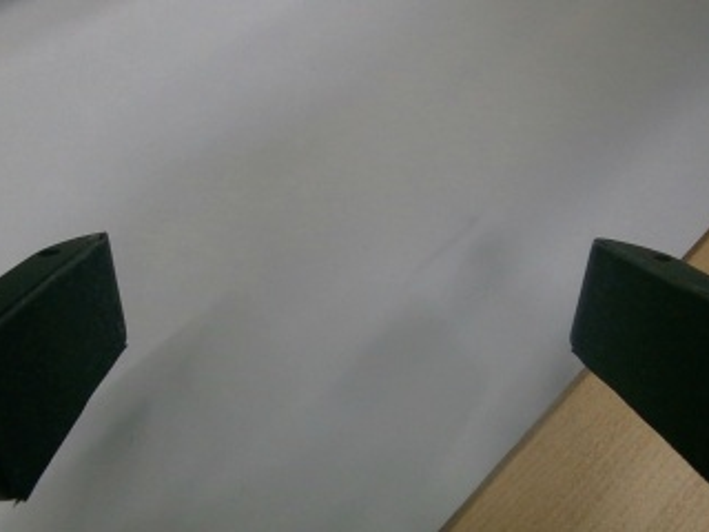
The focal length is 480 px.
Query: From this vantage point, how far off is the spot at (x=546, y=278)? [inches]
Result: 5.3
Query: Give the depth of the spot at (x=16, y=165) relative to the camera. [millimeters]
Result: 129
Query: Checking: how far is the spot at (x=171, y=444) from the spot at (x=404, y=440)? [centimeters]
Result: 5.3
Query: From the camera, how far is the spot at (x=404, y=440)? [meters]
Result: 0.111
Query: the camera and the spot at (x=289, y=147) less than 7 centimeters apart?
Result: no
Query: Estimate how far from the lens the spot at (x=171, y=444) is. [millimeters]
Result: 104
